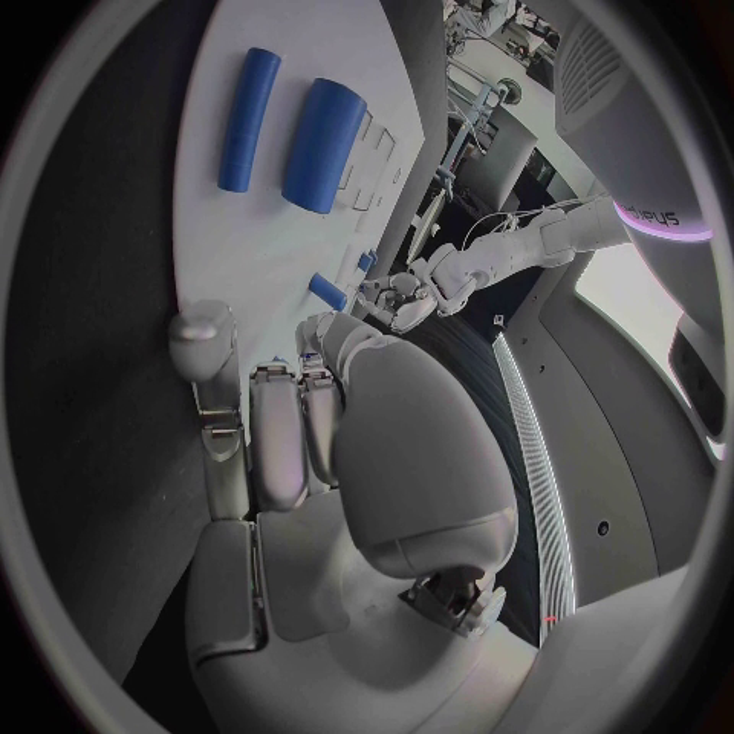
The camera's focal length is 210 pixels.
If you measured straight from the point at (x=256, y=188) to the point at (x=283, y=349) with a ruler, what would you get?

5.9 in.

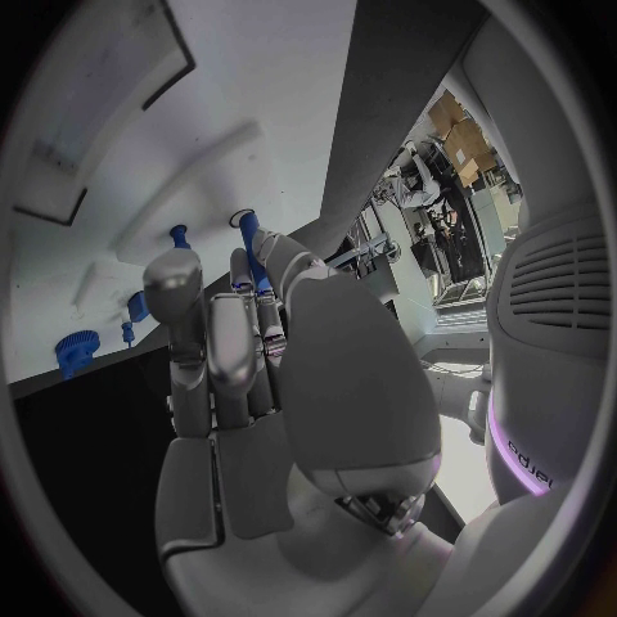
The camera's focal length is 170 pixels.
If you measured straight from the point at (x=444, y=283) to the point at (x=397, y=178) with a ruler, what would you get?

82.5 in.

